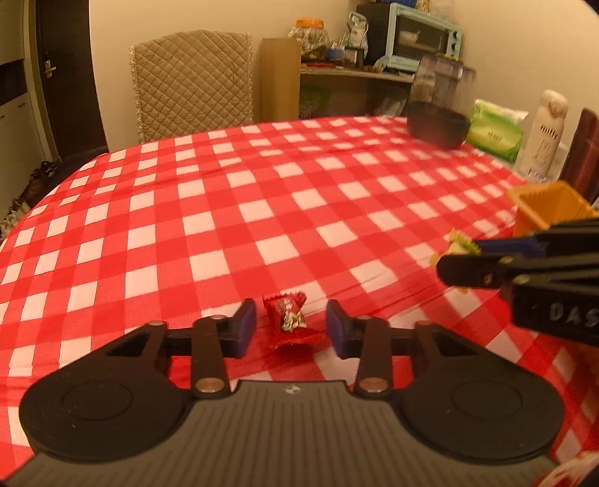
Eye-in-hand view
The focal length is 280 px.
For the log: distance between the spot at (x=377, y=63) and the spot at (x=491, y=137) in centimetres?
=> 72.7 cm
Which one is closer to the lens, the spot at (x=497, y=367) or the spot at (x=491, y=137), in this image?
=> the spot at (x=497, y=367)
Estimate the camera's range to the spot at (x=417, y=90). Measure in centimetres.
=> 40.3 cm
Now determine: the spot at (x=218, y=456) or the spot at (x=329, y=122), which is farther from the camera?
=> the spot at (x=329, y=122)
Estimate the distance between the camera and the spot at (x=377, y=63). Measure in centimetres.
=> 95.9 cm
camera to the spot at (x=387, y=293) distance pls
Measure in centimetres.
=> 18.8 cm
